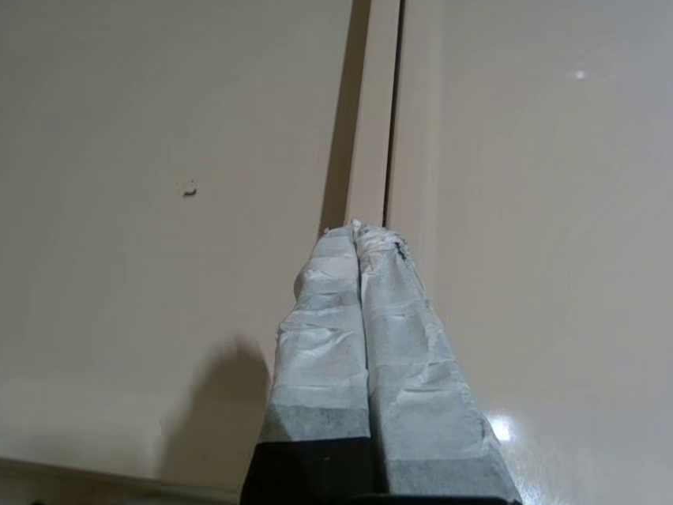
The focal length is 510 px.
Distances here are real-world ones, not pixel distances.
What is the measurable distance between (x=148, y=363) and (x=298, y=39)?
197 mm

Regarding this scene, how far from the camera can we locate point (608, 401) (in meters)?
0.204

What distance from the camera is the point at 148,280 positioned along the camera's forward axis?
0.221m

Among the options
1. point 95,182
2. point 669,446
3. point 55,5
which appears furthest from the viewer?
point 55,5

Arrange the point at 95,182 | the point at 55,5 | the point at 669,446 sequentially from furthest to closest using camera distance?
the point at 55,5 → the point at 95,182 → the point at 669,446

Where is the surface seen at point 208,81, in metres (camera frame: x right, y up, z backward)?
(-0.069, 0.092, -0.276)

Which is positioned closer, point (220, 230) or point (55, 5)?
point (220, 230)

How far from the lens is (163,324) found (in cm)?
21.3

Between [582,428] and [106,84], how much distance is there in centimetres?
27.8

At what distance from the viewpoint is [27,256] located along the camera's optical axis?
8.78 inches

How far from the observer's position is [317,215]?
0.789 ft

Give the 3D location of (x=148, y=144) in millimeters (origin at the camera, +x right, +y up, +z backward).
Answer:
(-95, 54, -255)

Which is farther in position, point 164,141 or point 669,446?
point 164,141

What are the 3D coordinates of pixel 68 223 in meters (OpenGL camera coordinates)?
(-0.124, 0.014, -0.232)

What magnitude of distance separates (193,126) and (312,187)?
0.071m

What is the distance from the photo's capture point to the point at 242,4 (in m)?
0.305

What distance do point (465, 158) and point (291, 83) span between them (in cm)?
10.1

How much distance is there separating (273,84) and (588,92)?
166 millimetres

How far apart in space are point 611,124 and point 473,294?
0.398ft

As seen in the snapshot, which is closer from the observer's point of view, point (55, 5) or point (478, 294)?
point (478, 294)

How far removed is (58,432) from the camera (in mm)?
192

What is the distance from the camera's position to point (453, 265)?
233mm

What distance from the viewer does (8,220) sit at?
231mm
